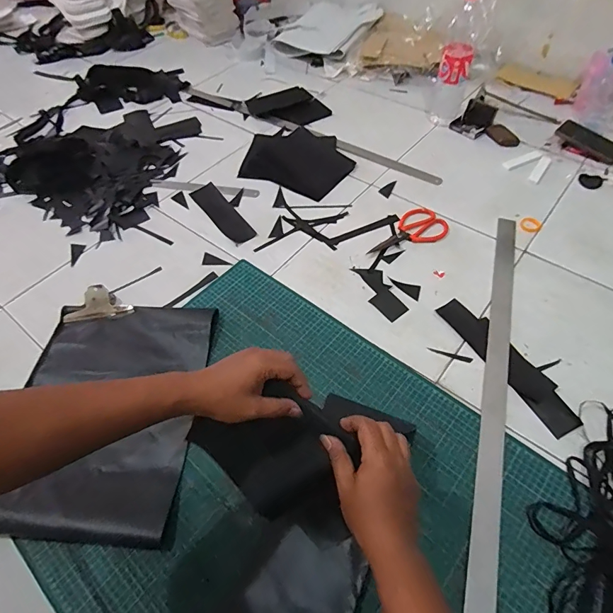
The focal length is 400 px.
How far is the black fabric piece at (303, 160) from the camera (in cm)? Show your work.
Opposite edges: (251, 144), (349, 174)
Physical size ≈ 28.8 cm
Size in the image = √((349 − 251)² + (174 − 144)²) = 102 px
Depth = focal length × physical size ÷ size in the image = 400 × 28.8 ÷ 102 = 112.9 cm
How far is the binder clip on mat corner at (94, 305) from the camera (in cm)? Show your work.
Opposite edges: (62, 318), (134, 308)
Physical size ≈ 14.7 cm
Size in the image = √((134 − 62)² + (318 − 308)²) = 73 px
Depth = focal length × physical size ÷ size in the image = 400 × 14.7 ÷ 73 = 80.5 cm
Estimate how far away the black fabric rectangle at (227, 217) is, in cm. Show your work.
Opposite edges: (199, 188), (247, 241)
Physical size ≈ 17.8 cm
Size in the image = √((247 − 199)² + (241 − 188)²) = 72 px
Depth = focal length × physical size ÷ size in the image = 400 × 17.8 ÷ 72 = 98.9 cm
